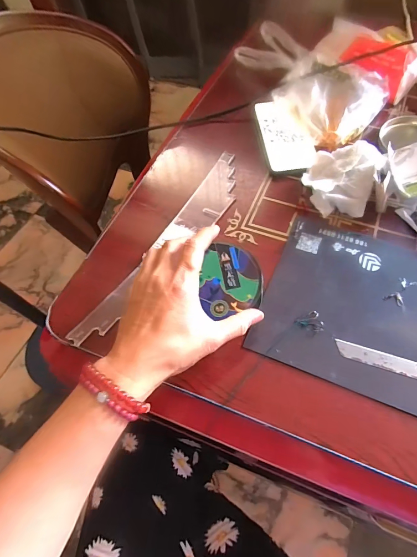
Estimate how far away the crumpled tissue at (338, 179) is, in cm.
45.2
